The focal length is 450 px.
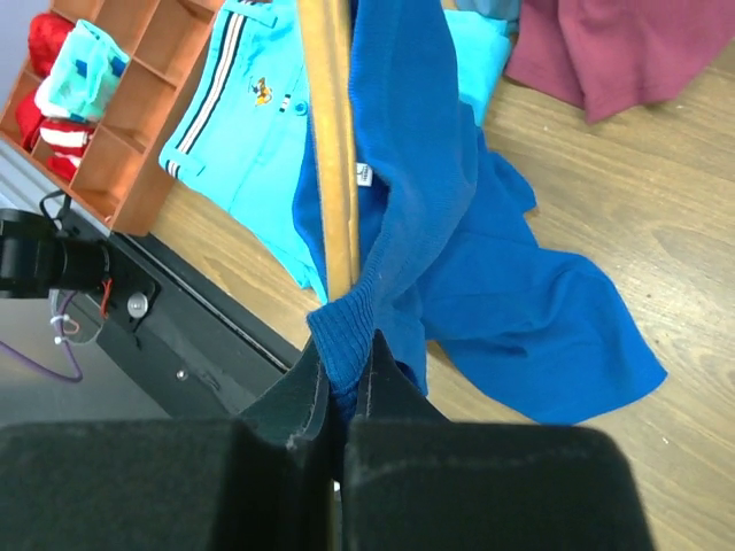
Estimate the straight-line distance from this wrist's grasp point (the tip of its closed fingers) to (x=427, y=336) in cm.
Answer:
23.7

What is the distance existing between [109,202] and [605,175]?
54.4 centimetres

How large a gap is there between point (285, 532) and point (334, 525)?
3.4 centimetres

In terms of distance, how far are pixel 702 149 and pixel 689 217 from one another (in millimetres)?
53

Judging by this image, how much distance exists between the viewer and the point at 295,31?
44.3 centimetres

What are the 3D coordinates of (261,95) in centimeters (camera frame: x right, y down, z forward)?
(-11.1, -18.5, 45.5)

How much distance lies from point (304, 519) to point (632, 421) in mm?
365

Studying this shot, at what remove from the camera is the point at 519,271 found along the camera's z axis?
0.363 metres

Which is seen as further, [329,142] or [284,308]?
[284,308]

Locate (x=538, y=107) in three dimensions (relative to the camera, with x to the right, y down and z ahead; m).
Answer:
(0.145, -0.148, 0.388)

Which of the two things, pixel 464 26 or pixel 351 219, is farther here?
pixel 464 26

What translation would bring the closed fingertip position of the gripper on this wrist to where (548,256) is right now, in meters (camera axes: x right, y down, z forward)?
(0.149, -0.037, 0.212)

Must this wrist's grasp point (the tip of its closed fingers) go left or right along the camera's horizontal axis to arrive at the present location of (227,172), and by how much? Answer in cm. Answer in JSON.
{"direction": "left", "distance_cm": 13.7}

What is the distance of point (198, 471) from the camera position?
32mm

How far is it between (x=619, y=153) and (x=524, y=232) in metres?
0.101

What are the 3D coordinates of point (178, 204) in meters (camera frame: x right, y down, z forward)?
(-0.224, -0.085, 0.524)

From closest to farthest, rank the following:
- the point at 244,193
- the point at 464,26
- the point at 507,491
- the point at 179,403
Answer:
1. the point at 507,491
2. the point at 464,26
3. the point at 244,193
4. the point at 179,403

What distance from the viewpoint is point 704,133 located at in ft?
1.125

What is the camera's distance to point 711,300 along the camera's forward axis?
33.5cm

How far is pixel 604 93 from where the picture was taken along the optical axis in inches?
13.86

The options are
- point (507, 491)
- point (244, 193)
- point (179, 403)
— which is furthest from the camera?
point (179, 403)

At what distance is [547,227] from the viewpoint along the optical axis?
1.244 feet

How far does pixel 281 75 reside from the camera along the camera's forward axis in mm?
449

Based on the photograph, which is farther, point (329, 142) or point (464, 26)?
point (464, 26)

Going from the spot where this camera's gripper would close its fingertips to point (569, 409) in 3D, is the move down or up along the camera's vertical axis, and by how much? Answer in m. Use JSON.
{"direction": "down", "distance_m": 0.082}

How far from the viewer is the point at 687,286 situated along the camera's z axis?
13.42 inches

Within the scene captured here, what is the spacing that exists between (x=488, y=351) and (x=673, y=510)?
17.7 cm
